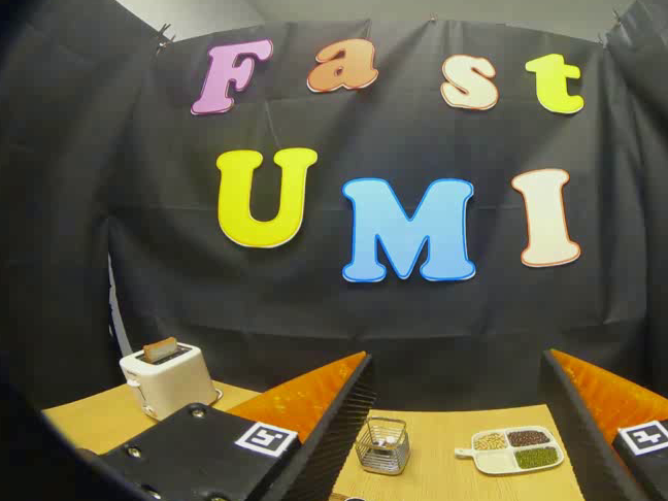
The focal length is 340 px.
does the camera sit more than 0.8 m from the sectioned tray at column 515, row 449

no

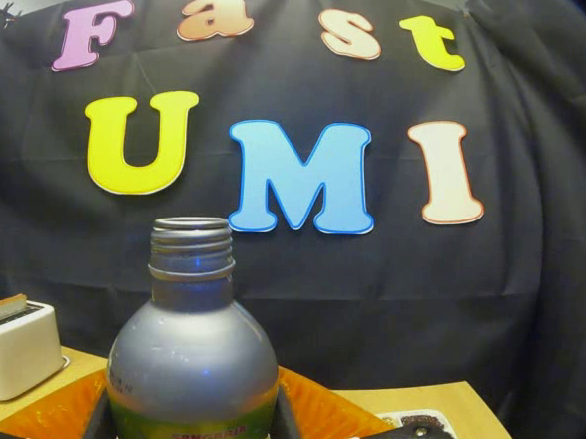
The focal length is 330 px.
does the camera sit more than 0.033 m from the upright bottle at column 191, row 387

yes

